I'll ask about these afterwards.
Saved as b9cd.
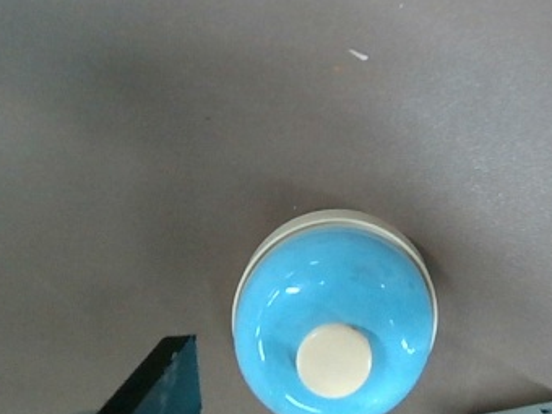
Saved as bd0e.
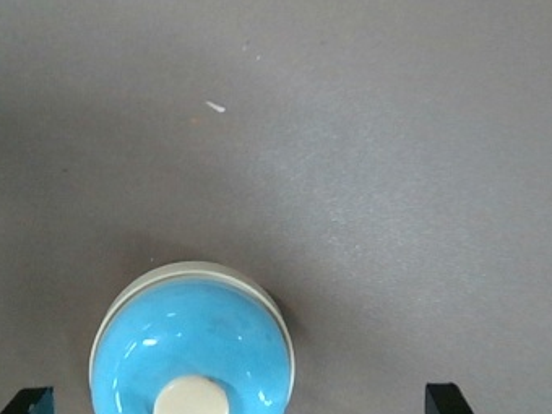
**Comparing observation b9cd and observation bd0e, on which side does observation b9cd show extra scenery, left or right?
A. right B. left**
B.

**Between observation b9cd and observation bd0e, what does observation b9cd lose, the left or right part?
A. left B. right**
B.

